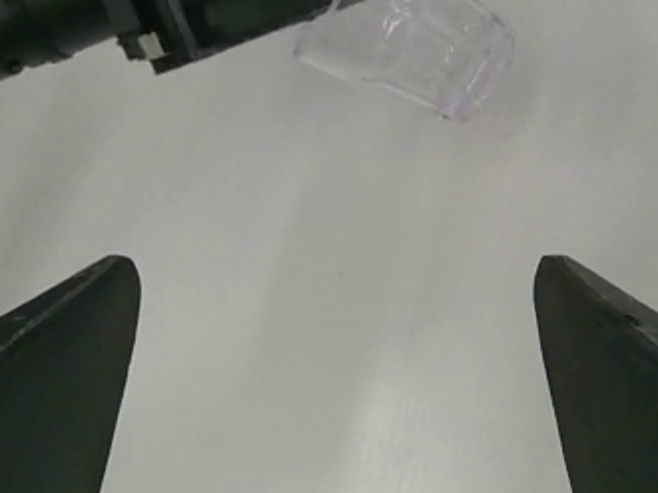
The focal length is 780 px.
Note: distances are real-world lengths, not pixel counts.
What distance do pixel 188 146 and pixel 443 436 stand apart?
27.0cm

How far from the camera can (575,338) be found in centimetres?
12.7

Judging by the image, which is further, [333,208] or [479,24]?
[333,208]

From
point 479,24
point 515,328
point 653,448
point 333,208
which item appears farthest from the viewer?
point 333,208

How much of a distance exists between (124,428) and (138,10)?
0.992 feet

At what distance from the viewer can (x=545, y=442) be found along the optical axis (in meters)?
0.369

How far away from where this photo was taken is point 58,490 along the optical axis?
0.374 ft

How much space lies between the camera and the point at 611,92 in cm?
39.0

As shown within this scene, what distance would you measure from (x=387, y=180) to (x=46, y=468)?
1.163 ft

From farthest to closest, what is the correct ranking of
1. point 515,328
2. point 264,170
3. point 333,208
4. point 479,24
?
1. point 264,170
2. point 333,208
3. point 515,328
4. point 479,24

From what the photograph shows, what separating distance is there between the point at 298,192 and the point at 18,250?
26.2 centimetres

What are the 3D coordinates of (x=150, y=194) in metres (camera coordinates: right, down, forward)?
(-0.125, -0.037, 0.553)

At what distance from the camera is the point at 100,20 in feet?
1.014

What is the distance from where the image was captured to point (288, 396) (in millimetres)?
452

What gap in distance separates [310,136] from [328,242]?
2.85 inches

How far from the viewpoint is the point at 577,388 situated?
0.126 metres

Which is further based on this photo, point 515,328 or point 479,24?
point 515,328

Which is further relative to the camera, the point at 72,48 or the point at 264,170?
the point at 264,170

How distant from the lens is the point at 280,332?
1.526 ft

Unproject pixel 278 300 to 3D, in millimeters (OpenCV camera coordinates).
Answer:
(-30, 31, 472)

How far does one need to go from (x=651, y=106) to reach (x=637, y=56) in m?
0.029

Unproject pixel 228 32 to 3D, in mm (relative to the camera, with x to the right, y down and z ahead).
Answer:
(-41, -87, 314)

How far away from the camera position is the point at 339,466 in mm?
423
